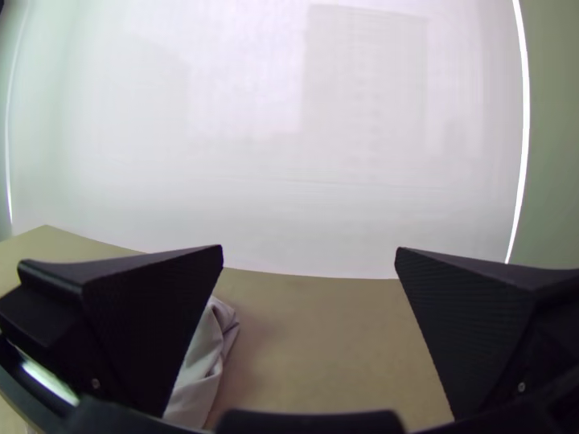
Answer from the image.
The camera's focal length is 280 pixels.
The distance between the lens and the surface at x=519, y=22 is 0.408 m.
The surface at x=490, y=51 and the surface at x=544, y=224 differ in depth, and the closer of them is the surface at x=490, y=51.
Between the surface at x=227, y=58 and the surface at x=102, y=161, the nearer to the camera turns out to be the surface at x=227, y=58.
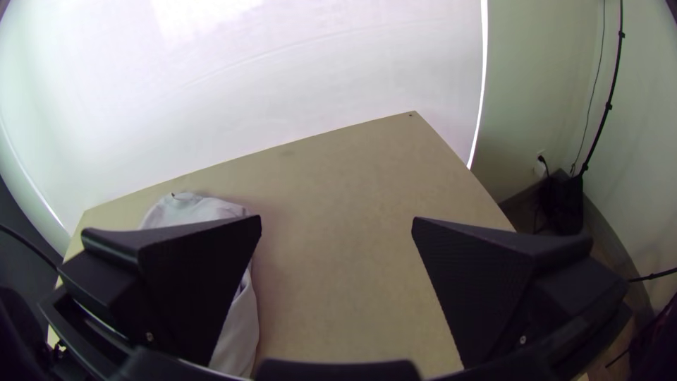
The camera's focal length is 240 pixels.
The distance between the lens and the surface at x=169, y=145 is 0.514 m.
The surface at x=207, y=235 and the surface at x=272, y=44 differ in depth, and the closer of them is the surface at x=207, y=235.
Between the surface at x=208, y=11 and the surface at x=461, y=280, the nearer to the camera turns out to be the surface at x=461, y=280.
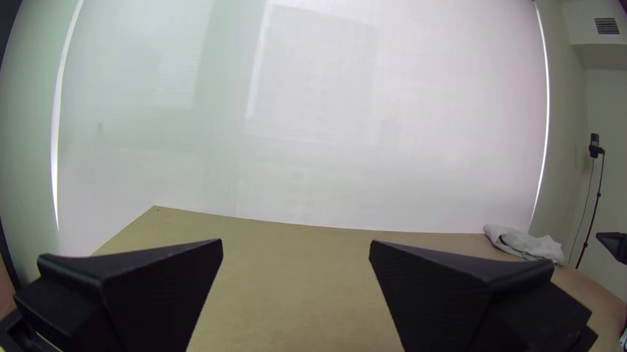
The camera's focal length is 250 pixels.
The distance between the lens and the surface at x=240, y=241 is 0.437 m.
The surface at x=348, y=251 and the surface at x=467, y=156 differ in depth, and the closer of them is the surface at x=348, y=251.
Between the surface at x=478, y=128 and the surface at x=388, y=38, the nearer to the camera turns out to be the surface at x=388, y=38.
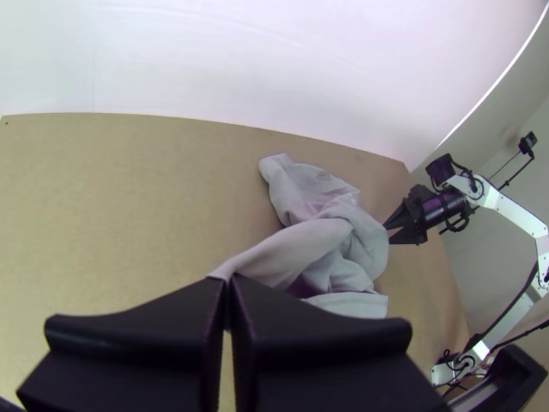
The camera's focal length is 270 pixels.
The distance between the lens and the surface at x=250, y=84 is 0.512 m.
The surface at x=409, y=206 and the surface at x=56, y=53 differ in depth, and the closer of them is the surface at x=56, y=53.
Between the surface at x=387, y=70 and the surface at x=126, y=288, the nearer to the camera turns out to be the surface at x=126, y=288.
